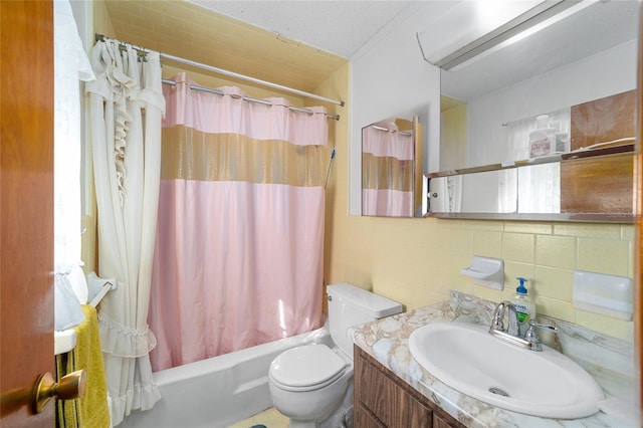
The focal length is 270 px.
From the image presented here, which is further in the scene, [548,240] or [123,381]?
[123,381]

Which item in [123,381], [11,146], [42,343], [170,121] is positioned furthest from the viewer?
[170,121]

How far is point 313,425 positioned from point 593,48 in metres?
1.81

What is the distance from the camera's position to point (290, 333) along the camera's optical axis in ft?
6.17

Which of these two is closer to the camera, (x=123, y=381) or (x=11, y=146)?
(x=11, y=146)

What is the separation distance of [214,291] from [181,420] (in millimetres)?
655

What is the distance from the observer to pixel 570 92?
841 mm

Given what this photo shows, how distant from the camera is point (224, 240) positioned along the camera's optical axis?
1.69 m

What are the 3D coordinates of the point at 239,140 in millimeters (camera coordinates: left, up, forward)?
(528, 476, 1718)

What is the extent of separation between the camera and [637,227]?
0.24 meters

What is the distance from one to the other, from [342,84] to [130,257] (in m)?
1.70

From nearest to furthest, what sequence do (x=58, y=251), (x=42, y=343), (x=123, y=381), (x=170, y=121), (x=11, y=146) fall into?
(x=11, y=146) → (x=42, y=343) → (x=58, y=251) → (x=123, y=381) → (x=170, y=121)

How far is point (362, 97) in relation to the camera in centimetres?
177

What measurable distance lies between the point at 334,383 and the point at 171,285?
1066 millimetres

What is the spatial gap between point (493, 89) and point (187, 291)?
71.8 inches

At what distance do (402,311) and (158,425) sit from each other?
1374 millimetres

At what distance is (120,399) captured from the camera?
1.22 m

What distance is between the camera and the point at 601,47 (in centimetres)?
78

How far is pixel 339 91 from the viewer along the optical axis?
198 cm

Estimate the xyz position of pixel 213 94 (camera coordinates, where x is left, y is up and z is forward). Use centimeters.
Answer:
(67, 73, 164)

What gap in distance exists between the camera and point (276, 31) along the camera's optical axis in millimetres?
1544

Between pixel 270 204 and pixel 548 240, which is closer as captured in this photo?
pixel 548 240

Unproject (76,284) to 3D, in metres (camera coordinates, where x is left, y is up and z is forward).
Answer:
(0.73, -0.21, 0.79)
